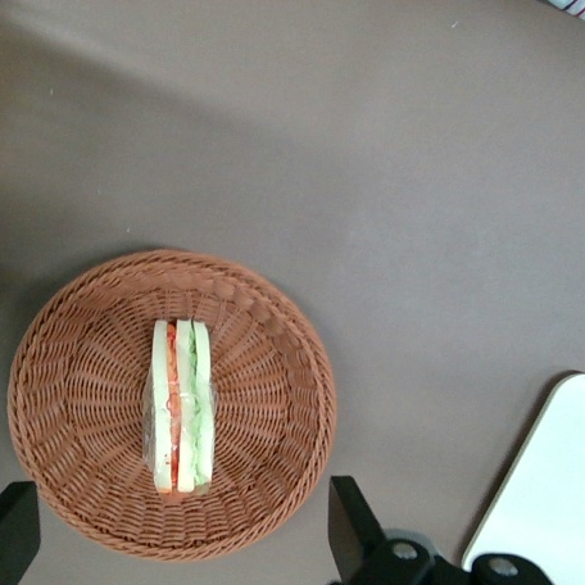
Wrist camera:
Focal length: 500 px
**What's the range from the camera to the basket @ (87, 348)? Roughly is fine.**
47 centimeters

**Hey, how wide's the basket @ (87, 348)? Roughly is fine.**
29 centimeters

